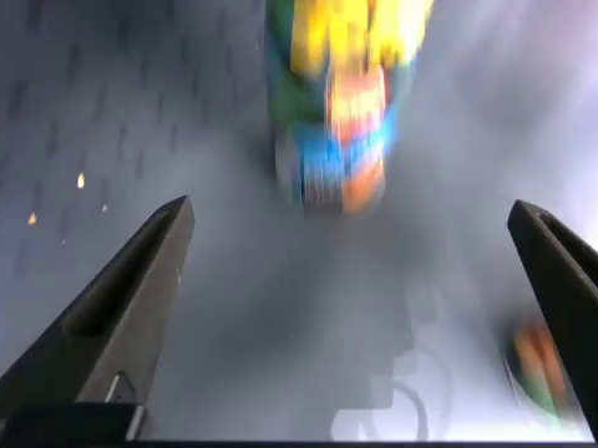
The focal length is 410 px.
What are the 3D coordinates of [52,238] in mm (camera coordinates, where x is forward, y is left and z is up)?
(236, 137, -8)

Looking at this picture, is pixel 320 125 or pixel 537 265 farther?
pixel 320 125

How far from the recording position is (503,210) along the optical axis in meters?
0.227

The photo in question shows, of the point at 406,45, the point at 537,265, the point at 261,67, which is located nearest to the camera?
the point at 537,265

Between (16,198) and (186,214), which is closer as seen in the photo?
(186,214)

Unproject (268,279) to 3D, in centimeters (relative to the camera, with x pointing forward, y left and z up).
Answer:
(22.0, 1.6, -3.0)

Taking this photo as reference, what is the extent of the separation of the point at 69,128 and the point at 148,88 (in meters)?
0.046

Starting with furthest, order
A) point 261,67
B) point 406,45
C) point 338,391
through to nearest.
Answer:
1. point 261,67
2. point 338,391
3. point 406,45

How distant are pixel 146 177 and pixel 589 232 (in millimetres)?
261

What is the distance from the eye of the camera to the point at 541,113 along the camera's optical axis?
0.258 metres

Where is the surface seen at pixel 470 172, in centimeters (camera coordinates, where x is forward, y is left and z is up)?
(24.0, -10.4, 3.1)

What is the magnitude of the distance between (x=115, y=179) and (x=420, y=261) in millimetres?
181

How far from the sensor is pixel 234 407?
192 mm

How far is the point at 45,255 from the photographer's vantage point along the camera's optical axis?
0.774 ft

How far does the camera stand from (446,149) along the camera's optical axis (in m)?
0.249

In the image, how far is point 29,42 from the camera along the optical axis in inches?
6.89

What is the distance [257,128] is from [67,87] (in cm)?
10.5

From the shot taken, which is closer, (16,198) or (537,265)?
(537,265)

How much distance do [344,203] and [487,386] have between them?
0.118m

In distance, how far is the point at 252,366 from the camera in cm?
20.0

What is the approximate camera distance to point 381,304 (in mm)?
208

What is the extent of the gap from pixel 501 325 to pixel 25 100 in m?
0.247

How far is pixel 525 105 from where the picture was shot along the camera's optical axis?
26.1cm
